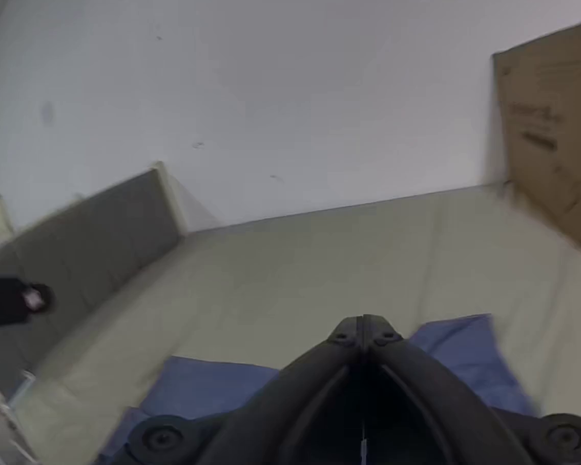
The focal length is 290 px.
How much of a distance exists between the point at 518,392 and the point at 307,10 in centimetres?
122.9

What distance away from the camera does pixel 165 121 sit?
1251 mm

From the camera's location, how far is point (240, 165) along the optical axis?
4.010ft

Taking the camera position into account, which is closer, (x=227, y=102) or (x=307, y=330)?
(x=307, y=330)

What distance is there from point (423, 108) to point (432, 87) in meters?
0.083

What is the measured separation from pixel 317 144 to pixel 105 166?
4.207ft

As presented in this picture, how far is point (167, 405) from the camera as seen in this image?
46.1cm

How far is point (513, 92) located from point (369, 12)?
0.583 metres

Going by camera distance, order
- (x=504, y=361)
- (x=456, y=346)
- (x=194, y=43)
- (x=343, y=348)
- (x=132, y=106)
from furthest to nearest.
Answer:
(x=132, y=106)
(x=194, y=43)
(x=456, y=346)
(x=504, y=361)
(x=343, y=348)

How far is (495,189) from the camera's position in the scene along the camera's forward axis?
847mm

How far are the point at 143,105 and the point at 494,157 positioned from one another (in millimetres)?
1595

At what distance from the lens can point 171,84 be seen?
1.162 meters

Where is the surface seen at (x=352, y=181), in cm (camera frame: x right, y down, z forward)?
(23.7, -19.7, 109.8)

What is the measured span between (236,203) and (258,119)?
15.23 inches

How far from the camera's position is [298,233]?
3.421 ft

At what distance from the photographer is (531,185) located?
677 millimetres

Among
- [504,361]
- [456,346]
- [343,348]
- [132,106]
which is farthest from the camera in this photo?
[132,106]

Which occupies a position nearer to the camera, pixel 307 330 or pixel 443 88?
pixel 307 330

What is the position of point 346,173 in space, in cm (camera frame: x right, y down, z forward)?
(21.2, -23.0, 109.2)

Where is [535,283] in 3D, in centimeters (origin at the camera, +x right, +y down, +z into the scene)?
(44.9, 11.3, 40.6)

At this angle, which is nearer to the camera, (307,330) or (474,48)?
(307,330)

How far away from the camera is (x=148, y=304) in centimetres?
87.1

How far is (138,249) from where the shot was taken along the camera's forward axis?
1166 mm
